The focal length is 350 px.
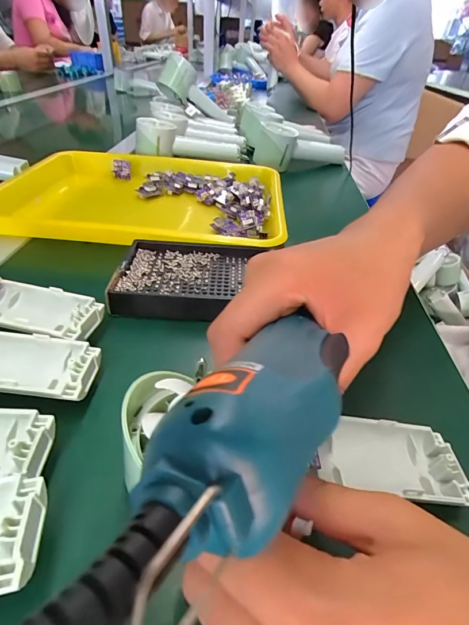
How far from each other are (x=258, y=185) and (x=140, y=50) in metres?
2.118

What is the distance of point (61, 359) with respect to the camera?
0.734 ft

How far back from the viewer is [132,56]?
6.498 ft

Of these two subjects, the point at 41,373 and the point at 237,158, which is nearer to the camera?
the point at 41,373

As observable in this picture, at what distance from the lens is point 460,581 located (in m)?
0.097

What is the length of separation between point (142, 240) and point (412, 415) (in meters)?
0.270

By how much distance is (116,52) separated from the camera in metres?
1.810

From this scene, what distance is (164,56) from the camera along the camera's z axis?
230.6cm

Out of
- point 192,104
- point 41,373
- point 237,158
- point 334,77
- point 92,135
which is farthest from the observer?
point 92,135

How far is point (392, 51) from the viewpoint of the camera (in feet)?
2.959

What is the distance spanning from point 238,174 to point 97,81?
3.843 ft

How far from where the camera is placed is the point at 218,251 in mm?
343

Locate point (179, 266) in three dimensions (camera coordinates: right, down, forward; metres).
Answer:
(-0.051, -0.043, 0.325)

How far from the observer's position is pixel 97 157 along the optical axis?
21.22 inches

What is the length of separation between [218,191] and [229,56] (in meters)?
1.399

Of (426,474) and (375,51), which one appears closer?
(426,474)

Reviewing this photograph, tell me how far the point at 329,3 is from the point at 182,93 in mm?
1878

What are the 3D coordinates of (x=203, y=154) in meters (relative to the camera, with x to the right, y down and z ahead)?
(-0.052, -0.263, 0.581)

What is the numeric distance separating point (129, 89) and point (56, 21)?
1.523 meters

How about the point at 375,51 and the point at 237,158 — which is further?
the point at 375,51

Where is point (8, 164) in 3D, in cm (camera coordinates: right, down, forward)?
(-31.4, -20.7, 48.7)

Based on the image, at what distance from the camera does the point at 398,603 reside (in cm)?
8.9

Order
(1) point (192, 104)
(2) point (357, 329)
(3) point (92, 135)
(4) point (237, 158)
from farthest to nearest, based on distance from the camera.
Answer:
(3) point (92, 135), (1) point (192, 104), (4) point (237, 158), (2) point (357, 329)
